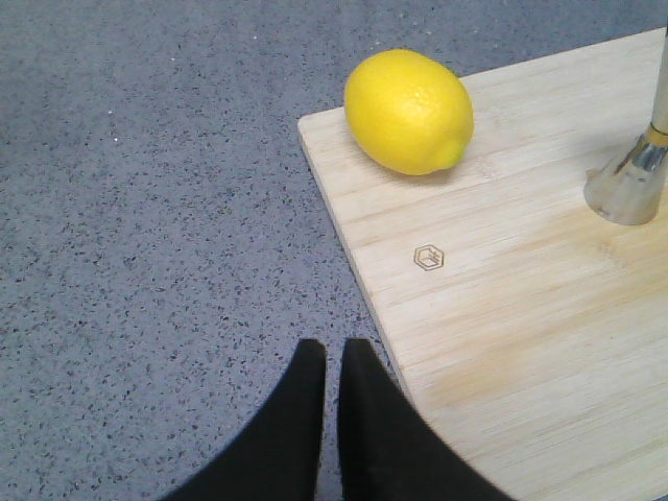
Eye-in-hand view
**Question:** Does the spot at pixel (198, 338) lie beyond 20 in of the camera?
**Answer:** no

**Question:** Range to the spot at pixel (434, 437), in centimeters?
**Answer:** 7.7 cm

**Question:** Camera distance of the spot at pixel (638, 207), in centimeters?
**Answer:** 28.7 cm

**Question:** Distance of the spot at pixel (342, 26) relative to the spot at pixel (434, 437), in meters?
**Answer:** 0.429 m

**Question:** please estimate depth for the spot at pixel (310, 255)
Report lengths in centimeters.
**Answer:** 31.0 cm

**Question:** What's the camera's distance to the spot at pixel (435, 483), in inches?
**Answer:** 2.5 in

